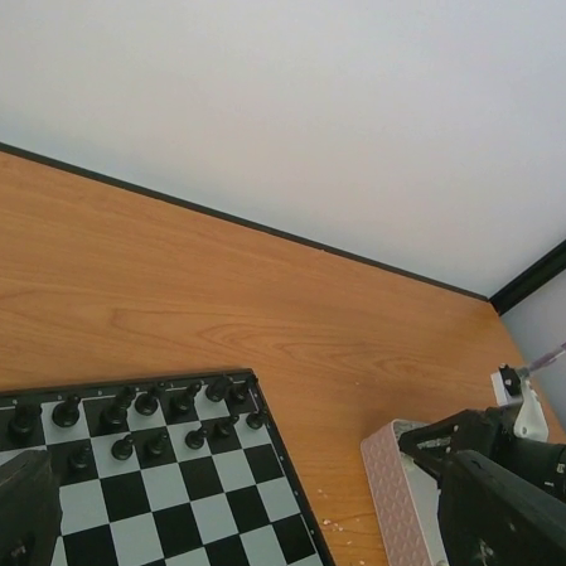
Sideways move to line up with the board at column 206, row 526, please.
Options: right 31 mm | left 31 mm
left 31 mm
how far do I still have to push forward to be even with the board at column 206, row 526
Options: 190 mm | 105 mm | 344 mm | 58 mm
190 mm
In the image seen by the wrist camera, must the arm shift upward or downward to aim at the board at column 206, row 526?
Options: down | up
down
